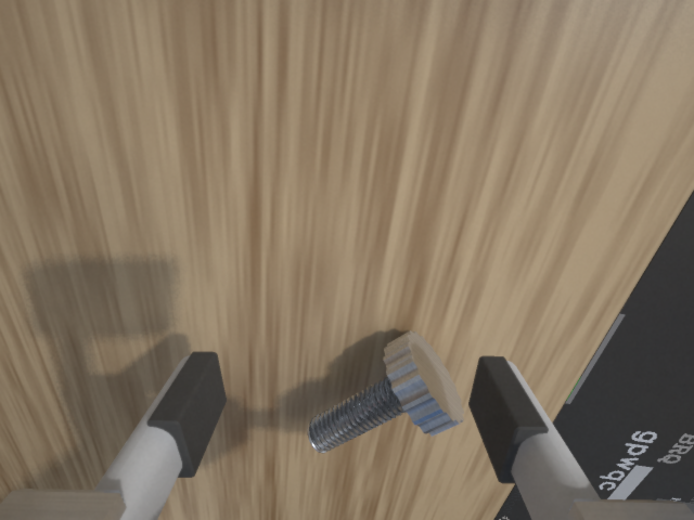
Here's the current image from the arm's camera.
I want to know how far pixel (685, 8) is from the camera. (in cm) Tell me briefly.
The camera is separated from pixel (685, 8) by 9 centimetres.
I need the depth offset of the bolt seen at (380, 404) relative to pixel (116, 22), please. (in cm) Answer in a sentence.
Along the depth axis, the bolt seen at (380, 404) lies beyond pixel (116, 22) by 3 centimetres.
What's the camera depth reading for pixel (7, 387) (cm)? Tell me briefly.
The camera sees pixel (7, 387) at a depth of 18 centimetres.
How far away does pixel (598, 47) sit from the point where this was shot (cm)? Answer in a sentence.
From the viewpoint of this photo, pixel (598, 47) is 10 centimetres away.
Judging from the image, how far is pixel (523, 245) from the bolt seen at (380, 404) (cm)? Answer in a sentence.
In the real scene, pixel (523, 245) and the bolt seen at (380, 404) are separated by 8 centimetres, point to point.
